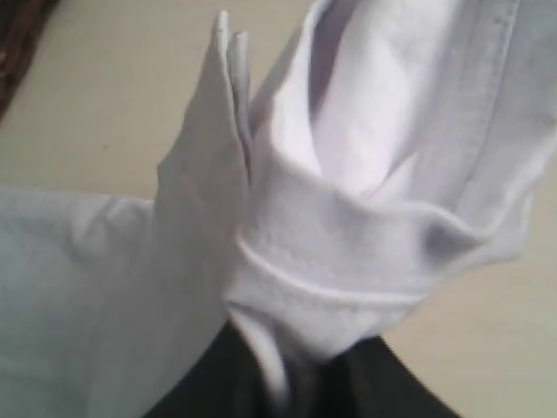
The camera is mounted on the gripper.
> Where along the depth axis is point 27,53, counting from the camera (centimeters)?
Somewhere near 47 centimeters.
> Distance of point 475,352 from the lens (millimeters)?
Approximately 275 millimeters.
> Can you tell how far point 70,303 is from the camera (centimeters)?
That's 36 centimeters.
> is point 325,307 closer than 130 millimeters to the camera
Yes.
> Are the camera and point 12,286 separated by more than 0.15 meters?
Yes.
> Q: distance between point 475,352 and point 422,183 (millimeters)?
My estimate is 183 millimeters.
